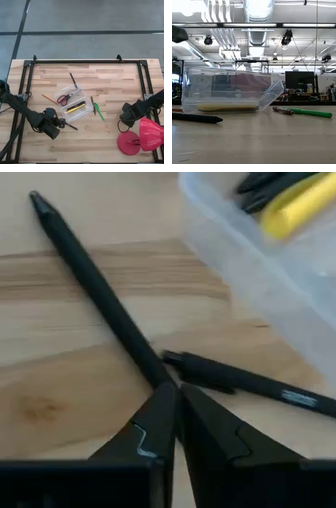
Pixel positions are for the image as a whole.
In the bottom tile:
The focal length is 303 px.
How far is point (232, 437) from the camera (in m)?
0.07
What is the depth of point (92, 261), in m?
0.14
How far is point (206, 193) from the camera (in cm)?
15.0
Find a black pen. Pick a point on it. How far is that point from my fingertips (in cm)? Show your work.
Where the fingertips would meet: pixel (177, 396), depth ≈ 11.0 cm
Black pen: pixel (102, 304), depth ≈ 13.6 cm
Forward = object depth - fingertip depth = 13.6 - 11.0 = 2.6 cm
Right of the fingertips ≈ -3.2 cm
Down from the fingertips ≈ -3.7 cm
Straight-line distance = sqrt(forward^2 + right^2 + down^2) = sqrt(2.6^2 + (-3.2)^2 + (-3.7)^2) = 5.5 cm
